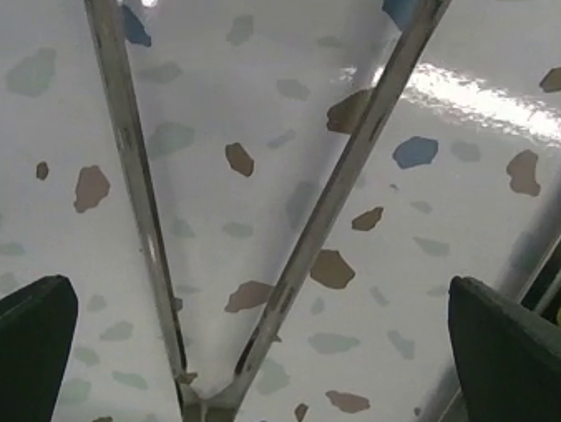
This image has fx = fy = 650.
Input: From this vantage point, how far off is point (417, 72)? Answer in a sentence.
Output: Point (417, 72) appears at a camera distance of 209 millimetres.
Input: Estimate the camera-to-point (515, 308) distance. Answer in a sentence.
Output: The camera sees point (515, 308) at a depth of 118 millimetres.
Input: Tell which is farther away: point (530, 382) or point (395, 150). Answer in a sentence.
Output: Between point (395, 150) and point (530, 382), the one that lies farther from the camera is point (395, 150).
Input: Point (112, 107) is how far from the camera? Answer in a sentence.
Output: From the viewpoint of this photo, point (112, 107) is 217 millimetres away.
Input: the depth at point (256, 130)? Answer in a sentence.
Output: Looking through the camera, point (256, 130) is about 221 millimetres away.
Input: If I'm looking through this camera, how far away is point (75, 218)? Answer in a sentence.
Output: The range from the camera to point (75, 218) is 241 millimetres.
